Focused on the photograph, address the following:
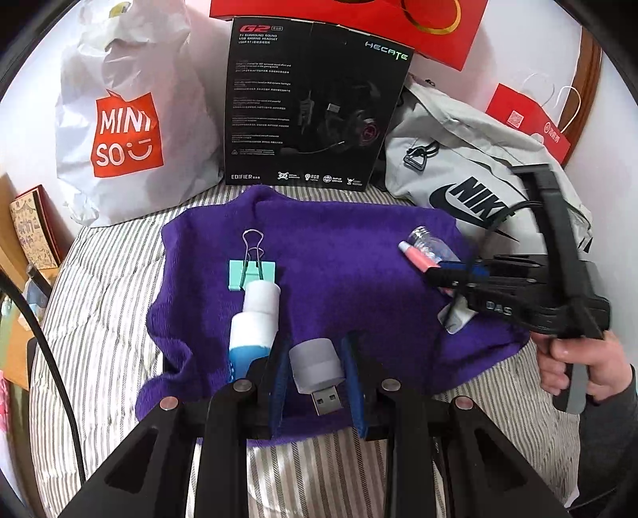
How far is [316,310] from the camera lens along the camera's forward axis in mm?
212

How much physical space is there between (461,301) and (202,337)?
0.772 feet

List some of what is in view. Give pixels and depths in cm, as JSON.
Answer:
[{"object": "white shopping bag", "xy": [132, 120], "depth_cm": 13.4}, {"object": "black headset box", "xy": [315, 108], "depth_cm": 23.7}, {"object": "little grey USB light", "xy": [316, 367], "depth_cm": 10.1}, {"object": "grey bag", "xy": [471, 167], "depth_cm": 26.0}]

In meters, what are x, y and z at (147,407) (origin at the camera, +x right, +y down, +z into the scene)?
(-0.105, 0.081, 0.109)

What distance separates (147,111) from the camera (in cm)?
13.4

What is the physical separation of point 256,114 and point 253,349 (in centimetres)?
25.1

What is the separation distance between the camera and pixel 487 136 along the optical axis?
0.234m

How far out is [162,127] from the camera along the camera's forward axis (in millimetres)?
156

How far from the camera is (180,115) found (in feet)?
0.555

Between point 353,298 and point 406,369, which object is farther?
point 353,298

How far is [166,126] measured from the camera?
16.0 cm

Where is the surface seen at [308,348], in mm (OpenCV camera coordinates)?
(-3, 32, 106)

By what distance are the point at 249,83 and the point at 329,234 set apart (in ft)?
0.651

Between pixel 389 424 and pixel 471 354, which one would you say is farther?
pixel 471 354

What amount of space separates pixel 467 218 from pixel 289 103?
0.273m

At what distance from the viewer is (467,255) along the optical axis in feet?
0.862

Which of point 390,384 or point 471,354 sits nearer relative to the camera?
point 390,384

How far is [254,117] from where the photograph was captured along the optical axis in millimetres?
235
